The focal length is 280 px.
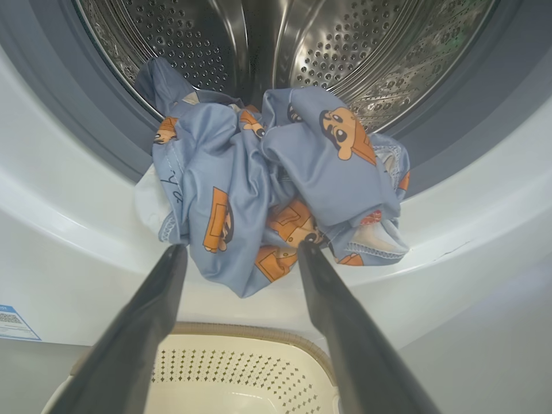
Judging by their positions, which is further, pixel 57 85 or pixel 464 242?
pixel 464 242

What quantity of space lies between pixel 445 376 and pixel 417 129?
48.8 centimetres

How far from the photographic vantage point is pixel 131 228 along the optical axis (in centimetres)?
22.6

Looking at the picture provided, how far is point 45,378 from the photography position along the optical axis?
34.6 cm

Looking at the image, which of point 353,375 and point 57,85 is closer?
point 353,375

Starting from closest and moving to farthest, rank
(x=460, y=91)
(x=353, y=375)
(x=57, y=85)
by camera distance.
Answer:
(x=353, y=375), (x=57, y=85), (x=460, y=91)

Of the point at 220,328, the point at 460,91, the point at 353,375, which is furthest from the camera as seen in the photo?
the point at 220,328

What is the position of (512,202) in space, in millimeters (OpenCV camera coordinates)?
(190, -3, 237)

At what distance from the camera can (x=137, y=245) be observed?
23.7 centimetres

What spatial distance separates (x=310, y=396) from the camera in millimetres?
346

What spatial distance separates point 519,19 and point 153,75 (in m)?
0.308

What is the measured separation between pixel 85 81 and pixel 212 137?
0.088 m

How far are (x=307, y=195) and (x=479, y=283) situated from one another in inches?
10.00

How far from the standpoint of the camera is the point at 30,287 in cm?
24.3

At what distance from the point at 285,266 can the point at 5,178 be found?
20.6cm

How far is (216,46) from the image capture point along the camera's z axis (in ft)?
1.484

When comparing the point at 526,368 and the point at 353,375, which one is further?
the point at 526,368

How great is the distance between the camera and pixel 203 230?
0.169 metres

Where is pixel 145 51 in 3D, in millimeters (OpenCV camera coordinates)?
(-216, -259, 439)

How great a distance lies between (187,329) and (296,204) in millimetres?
218

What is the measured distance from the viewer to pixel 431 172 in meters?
0.214

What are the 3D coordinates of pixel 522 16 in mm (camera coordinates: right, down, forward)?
(149, -115, 170)

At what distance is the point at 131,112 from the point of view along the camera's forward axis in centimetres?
20.9
